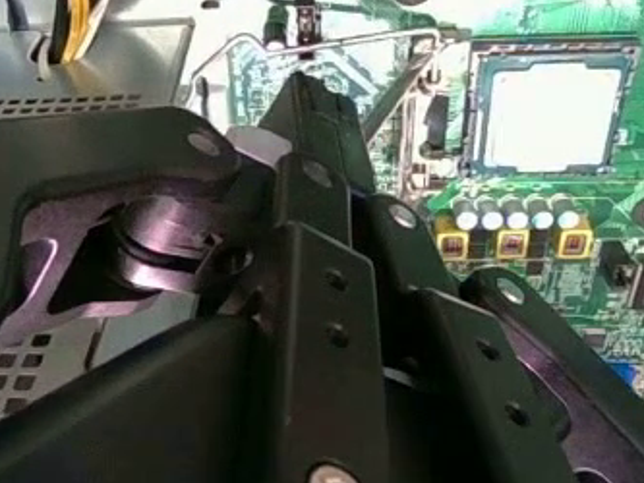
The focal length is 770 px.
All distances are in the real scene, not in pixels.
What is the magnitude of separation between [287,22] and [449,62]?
45mm

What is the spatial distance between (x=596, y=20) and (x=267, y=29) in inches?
3.36

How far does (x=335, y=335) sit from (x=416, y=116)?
13.9 centimetres

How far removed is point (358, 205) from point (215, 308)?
3.4 centimetres

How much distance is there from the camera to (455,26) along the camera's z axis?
0.657 ft

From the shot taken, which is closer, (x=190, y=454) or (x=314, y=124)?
(x=190, y=454)

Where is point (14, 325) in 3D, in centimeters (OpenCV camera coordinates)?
(-3.8, 1.0, 9.2)

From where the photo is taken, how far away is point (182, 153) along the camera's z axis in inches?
4.17

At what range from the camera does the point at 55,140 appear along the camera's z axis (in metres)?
0.093

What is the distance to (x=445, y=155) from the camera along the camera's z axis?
0.732 ft

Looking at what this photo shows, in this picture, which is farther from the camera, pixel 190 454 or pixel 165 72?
pixel 165 72

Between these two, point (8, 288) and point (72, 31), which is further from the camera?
point (72, 31)

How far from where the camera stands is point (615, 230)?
0.245 m

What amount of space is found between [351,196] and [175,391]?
61 mm

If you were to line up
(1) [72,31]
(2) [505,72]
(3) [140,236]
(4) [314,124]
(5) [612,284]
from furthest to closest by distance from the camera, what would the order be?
(5) [612,284] → (2) [505,72] → (1) [72,31] → (4) [314,124] → (3) [140,236]

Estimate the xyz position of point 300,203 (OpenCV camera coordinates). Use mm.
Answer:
(-3, -6, 112)

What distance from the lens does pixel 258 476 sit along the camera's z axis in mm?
66

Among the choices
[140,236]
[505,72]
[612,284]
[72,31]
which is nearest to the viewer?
[140,236]

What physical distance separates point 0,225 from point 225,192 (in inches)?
1.64

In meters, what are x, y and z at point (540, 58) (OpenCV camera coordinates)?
(0.057, -0.048, 0.203)

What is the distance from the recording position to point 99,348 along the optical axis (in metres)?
0.117

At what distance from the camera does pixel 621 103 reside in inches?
8.35

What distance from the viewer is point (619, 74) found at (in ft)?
0.672
